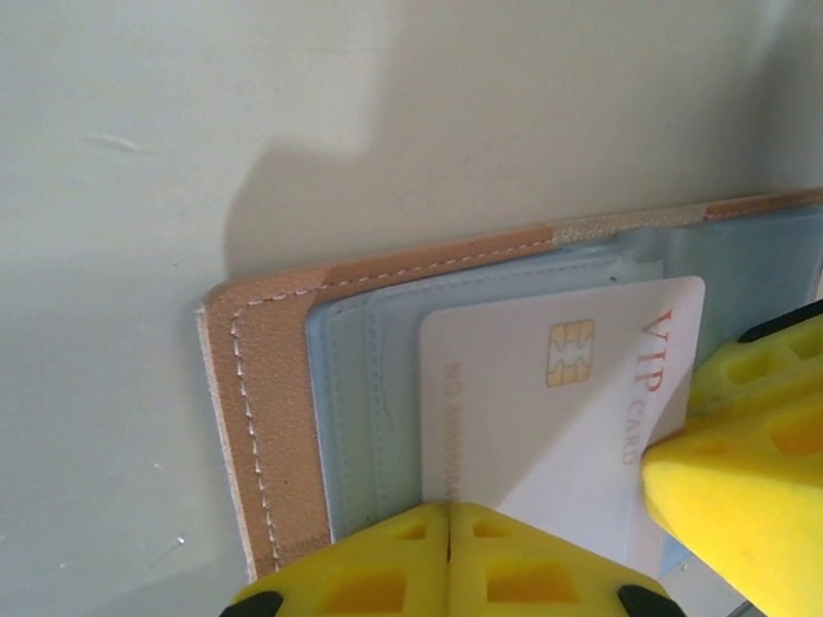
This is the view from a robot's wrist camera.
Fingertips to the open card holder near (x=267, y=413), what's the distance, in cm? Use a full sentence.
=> The gap from the gripper tips to the open card holder near (x=267, y=413) is around 4.0 centimetres.
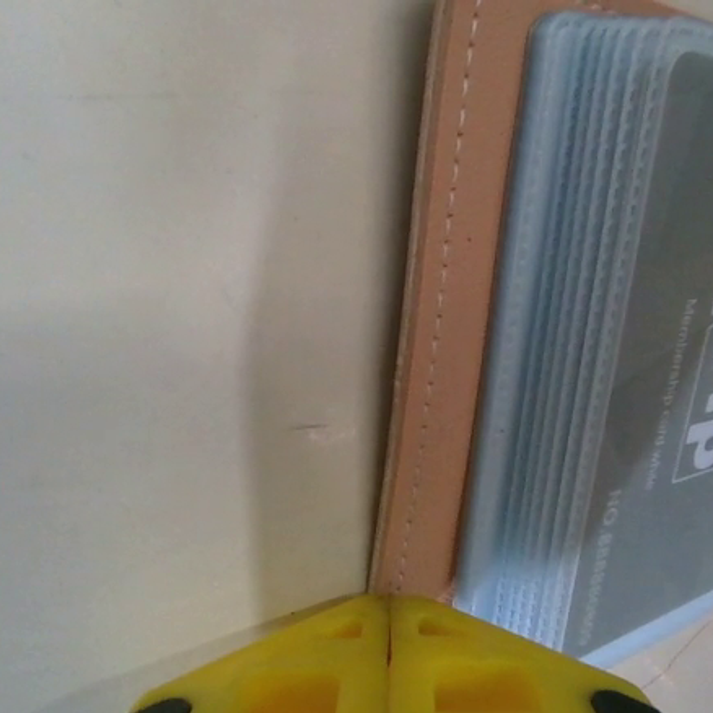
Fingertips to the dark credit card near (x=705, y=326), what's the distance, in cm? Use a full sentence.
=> The gap from the gripper tips to the dark credit card near (x=705, y=326) is around 6.3 centimetres.
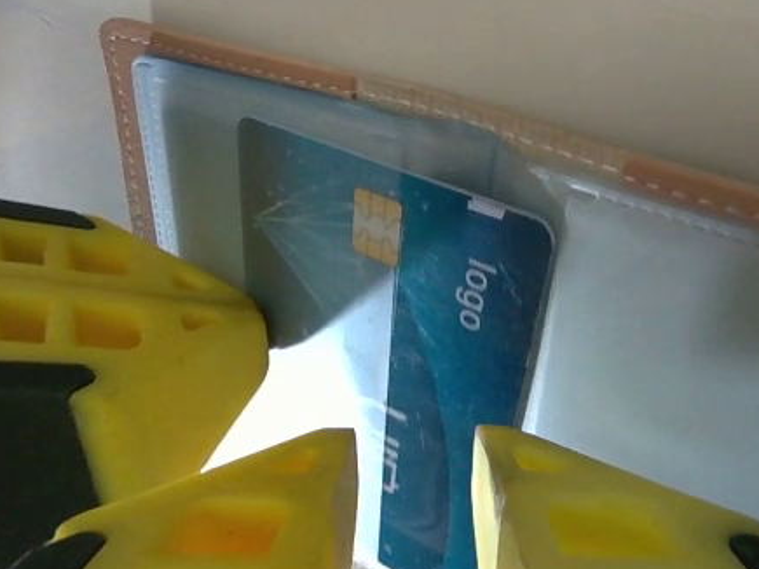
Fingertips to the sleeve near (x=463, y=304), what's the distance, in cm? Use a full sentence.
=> The gap from the gripper tips to the sleeve near (x=463, y=304) is around 2.5 centimetres.
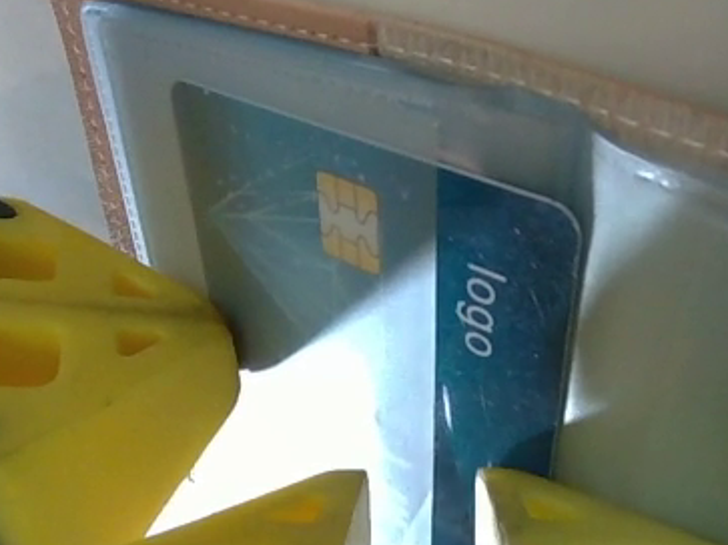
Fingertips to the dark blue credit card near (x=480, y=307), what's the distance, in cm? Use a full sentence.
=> The gap from the gripper tips to the dark blue credit card near (x=480, y=307) is around 2.7 centimetres.
